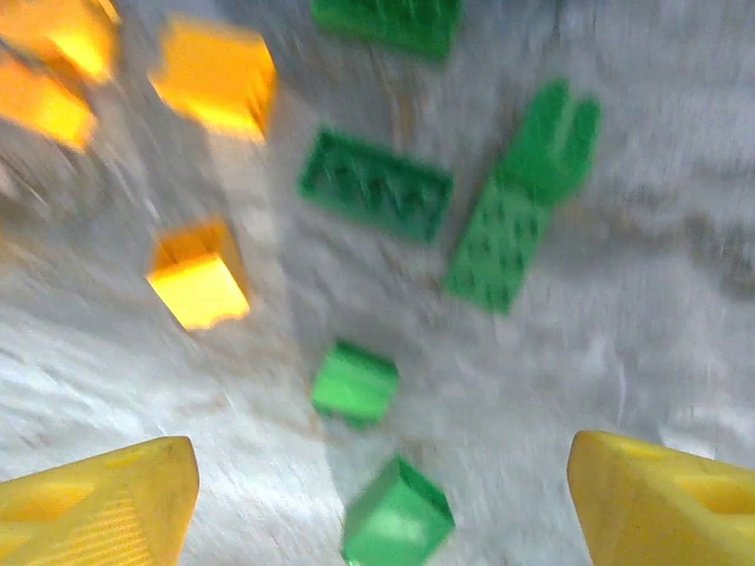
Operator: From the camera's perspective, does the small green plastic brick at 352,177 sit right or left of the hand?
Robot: Left.
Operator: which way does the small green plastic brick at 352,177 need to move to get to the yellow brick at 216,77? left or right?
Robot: Left.
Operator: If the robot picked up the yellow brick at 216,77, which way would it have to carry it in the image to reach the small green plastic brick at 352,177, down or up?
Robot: Down.
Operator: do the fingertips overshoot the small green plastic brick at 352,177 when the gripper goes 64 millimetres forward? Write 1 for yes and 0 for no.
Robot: 0
